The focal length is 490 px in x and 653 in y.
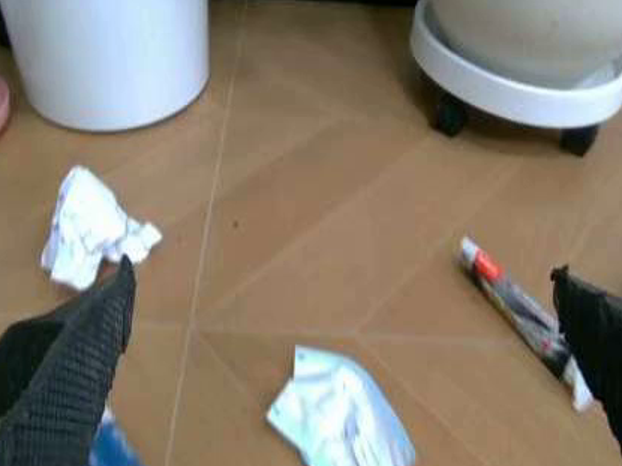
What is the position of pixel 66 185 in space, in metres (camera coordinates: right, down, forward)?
(-0.320, -0.046, 0.629)

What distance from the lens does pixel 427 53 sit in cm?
90.9

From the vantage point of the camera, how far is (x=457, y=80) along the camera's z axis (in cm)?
86.1

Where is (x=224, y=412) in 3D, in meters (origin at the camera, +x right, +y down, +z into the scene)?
(-0.098, 0.152, 0.536)

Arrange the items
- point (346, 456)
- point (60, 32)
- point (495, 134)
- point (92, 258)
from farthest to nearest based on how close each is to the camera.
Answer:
point (495, 134) → point (60, 32) → point (92, 258) → point (346, 456)

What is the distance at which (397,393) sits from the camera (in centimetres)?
57.0

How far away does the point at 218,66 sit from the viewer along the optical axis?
40.22 inches

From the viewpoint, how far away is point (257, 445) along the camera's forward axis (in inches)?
20.31

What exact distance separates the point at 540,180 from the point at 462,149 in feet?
0.446

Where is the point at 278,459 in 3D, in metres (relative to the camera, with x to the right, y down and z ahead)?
(-0.036, 0.181, 0.508)

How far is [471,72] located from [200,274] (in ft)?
1.702

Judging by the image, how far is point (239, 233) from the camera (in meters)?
0.719

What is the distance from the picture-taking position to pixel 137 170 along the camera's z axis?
0.793 meters

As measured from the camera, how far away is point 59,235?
0.604m

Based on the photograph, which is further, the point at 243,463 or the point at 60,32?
the point at 60,32

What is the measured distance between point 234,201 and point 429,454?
40.5cm

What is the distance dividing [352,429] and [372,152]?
0.444 meters

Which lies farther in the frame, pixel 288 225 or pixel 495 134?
pixel 495 134

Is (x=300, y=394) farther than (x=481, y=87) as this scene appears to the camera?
No

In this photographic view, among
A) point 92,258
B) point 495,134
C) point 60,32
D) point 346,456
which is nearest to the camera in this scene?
point 346,456

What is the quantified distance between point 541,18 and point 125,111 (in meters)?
0.674

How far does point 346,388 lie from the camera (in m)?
0.543

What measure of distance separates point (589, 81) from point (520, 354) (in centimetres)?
44.3
